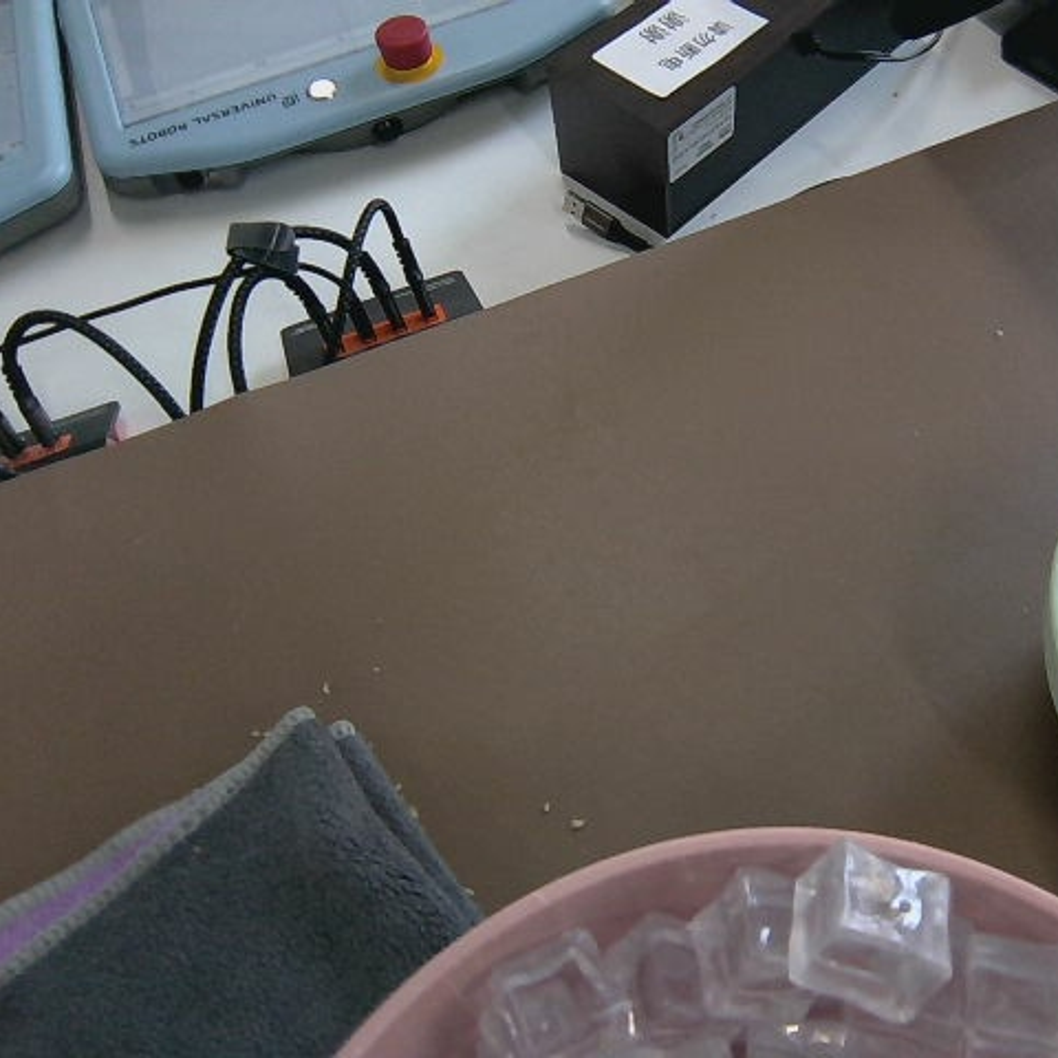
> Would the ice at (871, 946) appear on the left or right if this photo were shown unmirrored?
right
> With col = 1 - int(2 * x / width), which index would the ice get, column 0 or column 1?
column 0
